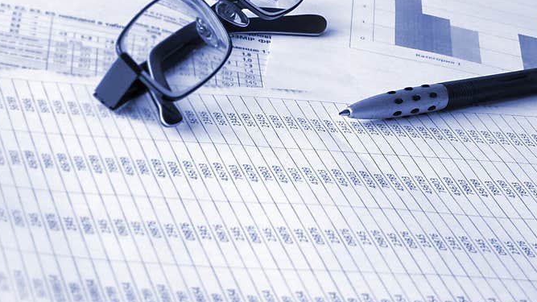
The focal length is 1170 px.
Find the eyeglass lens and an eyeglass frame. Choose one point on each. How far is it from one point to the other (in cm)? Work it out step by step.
Eyeglass lens: pixel (178, 42), depth ≈ 59.5 cm
Eyeglass frame: pixel (142, 79), depth ≈ 56.9 cm
Difference in the image plane ≈ 2.4 cm
Depth difference = 59.5 − 56.9 = 2.6 cm
Distance = √(difference in the image plane² + depth difference²) = √(2.4² + 2.6²) = 3.5 cm
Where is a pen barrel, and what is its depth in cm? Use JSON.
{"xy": [518, 84], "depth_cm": 64.2}
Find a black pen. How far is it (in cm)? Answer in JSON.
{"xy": [472, 90], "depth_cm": 62.7}
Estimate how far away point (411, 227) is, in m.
0.552
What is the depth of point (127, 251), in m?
0.511
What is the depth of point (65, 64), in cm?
58.7
